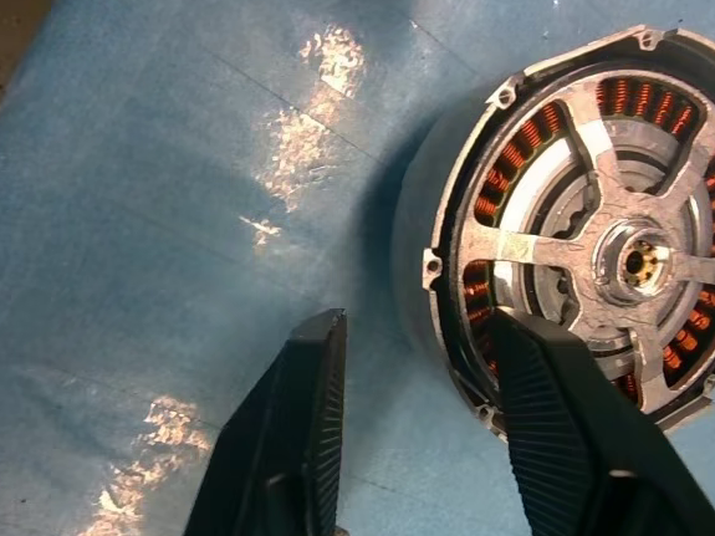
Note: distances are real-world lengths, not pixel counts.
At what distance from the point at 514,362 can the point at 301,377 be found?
38 millimetres

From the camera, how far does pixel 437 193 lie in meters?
0.096

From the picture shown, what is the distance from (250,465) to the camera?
2.38 inches

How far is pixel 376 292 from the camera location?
0.134 meters

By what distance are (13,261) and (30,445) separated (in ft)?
0.147

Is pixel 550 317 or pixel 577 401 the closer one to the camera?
pixel 577 401

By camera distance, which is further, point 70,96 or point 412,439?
point 412,439

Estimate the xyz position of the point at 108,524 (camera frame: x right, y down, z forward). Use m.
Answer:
(-0.064, 0.066, 0.126)

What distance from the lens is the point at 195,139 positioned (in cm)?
11.7

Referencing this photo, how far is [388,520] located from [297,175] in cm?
11.0

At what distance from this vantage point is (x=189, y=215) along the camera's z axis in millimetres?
120

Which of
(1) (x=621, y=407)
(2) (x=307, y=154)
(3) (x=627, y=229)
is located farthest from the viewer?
(2) (x=307, y=154)

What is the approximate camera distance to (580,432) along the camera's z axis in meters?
0.062

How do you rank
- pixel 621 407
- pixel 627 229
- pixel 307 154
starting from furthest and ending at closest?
pixel 307 154, pixel 627 229, pixel 621 407

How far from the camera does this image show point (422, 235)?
99mm

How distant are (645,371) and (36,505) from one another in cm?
14.9

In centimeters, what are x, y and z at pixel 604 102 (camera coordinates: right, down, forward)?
(5.1, -3.4, 10.0)

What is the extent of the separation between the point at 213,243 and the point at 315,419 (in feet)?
0.228

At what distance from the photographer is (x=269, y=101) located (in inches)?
4.69

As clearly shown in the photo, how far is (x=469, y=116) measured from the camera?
0.323 ft

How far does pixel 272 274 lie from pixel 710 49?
0.352 ft

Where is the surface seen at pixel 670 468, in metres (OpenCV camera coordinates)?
(0.037, 0.024, 0.057)

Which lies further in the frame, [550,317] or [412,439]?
[412,439]
